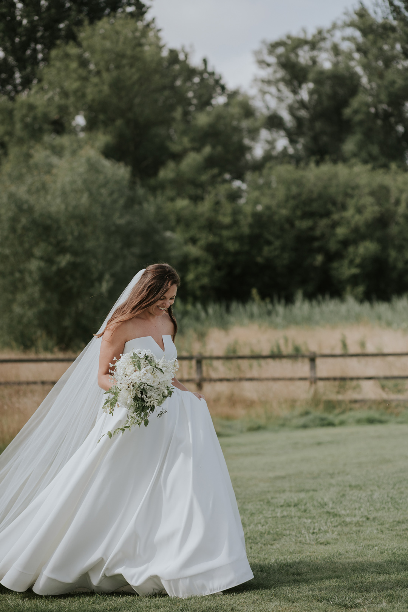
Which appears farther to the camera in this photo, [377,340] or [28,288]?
[28,288]

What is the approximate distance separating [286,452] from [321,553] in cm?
473

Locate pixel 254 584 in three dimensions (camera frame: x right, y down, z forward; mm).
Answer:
(307, 1698, 3801)

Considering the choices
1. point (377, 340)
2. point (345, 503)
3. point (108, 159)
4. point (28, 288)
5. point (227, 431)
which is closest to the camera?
point (345, 503)

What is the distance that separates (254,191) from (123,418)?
30.9m

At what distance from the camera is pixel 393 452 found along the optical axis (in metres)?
8.70

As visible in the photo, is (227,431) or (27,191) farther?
(27,191)

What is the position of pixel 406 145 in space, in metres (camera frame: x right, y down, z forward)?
(12.12, -9.59, 37.28)

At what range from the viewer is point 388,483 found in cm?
684

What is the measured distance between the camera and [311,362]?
1264 centimetres

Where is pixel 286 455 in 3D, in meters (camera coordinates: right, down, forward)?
(1.21, 2.17, 9.08)

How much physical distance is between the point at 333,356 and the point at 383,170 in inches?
978

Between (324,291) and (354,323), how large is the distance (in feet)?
57.5

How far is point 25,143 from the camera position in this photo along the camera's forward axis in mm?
28938

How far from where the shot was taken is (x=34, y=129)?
29.4 metres

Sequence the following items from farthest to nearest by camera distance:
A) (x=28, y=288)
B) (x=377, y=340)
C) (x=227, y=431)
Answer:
(x=28, y=288) → (x=377, y=340) → (x=227, y=431)

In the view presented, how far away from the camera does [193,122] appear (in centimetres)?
3497

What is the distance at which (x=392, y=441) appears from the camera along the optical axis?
9.52 metres

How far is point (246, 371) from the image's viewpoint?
553 inches

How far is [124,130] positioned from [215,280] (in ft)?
29.6

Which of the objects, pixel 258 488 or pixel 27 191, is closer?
pixel 258 488

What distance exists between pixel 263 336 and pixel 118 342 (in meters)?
12.6

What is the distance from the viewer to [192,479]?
366 centimetres
